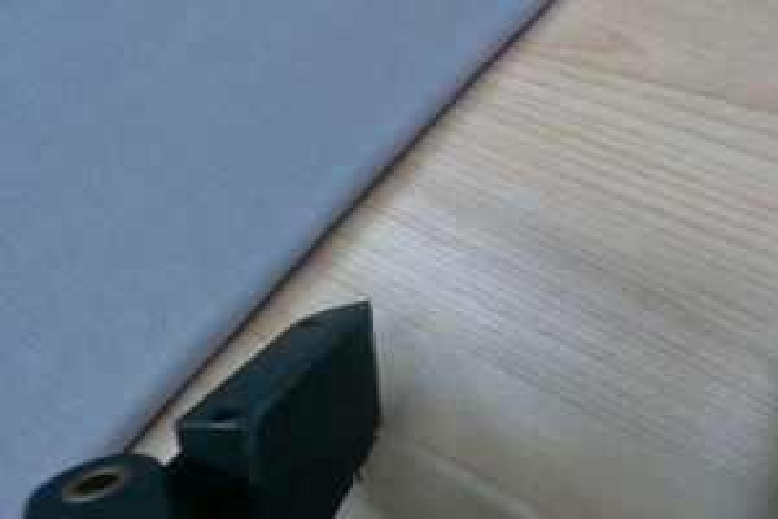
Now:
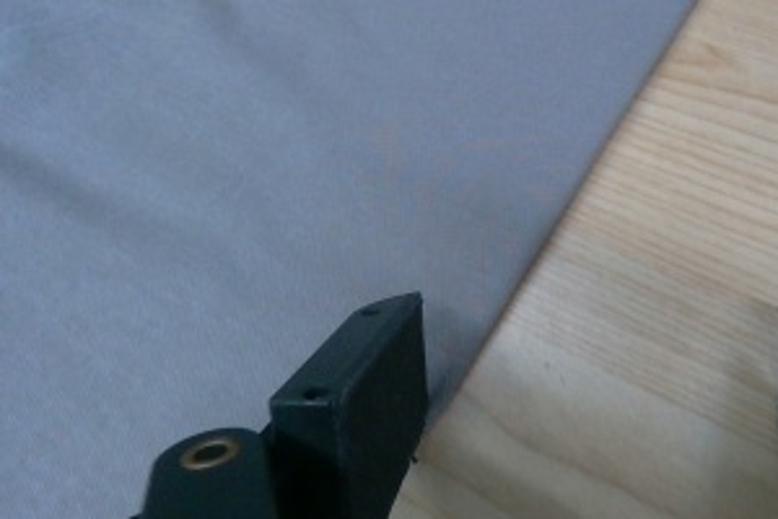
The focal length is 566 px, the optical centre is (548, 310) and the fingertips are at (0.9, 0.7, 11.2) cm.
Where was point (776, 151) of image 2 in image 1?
[667, 134]
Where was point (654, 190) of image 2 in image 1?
[539, 173]
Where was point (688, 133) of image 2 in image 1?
[580, 117]
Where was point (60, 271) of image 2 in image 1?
out of view
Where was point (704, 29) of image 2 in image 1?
[608, 16]
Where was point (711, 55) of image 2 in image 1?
[613, 41]
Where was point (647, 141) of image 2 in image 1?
[536, 124]
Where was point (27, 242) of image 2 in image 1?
out of view
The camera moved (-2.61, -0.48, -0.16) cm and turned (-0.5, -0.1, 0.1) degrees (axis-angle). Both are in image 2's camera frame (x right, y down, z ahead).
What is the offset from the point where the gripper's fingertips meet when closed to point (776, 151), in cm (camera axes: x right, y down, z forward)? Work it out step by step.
Same point in image 1: (667, 134)
Lens distortion: small
Corrected for the turn = (667, 134) rotated by (0.5, 0.1, -0.1) degrees = (668, 128)
Disparity in x = 668 - 776 = -108 px
Pixels from centre = 668 - 548 = 120 px
Depth = (focal length * move right - pixels from centre * move ahead) / disparity = (566 * (-2.61) - 120 * (-0.16)) / (-108) = (-1477.26 - (-19.2)) / (-108) = -1458.06 / (-108) = 13.5 cm
Right of the camera = (x - centre x) * depth / focal length = (776 - 548) * 13.5 / 566 = 5.4 cm
Down from the camera = (y - centre y) * depth / focal length = (151 - 310) * 13.5 / 566 = -3.8 cm
Offset = (right, down, depth) - fingertips = (5.4, -3.8, 13.5) - (0.9, 0.7, 11.2) = (4.5, -4.5, 2.3) cm
Would the fingertips close on that exact spot? no
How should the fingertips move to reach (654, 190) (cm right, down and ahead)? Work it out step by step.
Same point in image 1: (539, 173)
Lens distortion: small
Corrected for the turn = (539, 173) rotated by (0.5, 0.1, -0.1) degrees = (540, 168)
Disparity in x = 540 - 654 = -114 px
Pixels from centre = 540 - 548 = -8 px
Depth = (focal length * move right - pixels from centre * move ahead) / disparity = (566 * (-2.61) - (-8) * (-0.16)) / (-114) = (-1477.26 - 1.28) / (-114) = -1478.54 / (-114) = 13.0 cm
Right of the camera = (x - centre x) * depth / focal length = (654 - 548) * 13.0 / 566 = 2.4 cm
Down from the camera = (y - centre y) * depth / focal length = (190 - 310) * 13.0 / 566 = -2.8 cm
Offset = (right, down, depth) - fingertips = (2.4, -2.8, 13.0) - (0.9, 0.7, 11.2) = (1.5, -3.5, 1.8) cm
Would the fingertips close on that exact spot? no
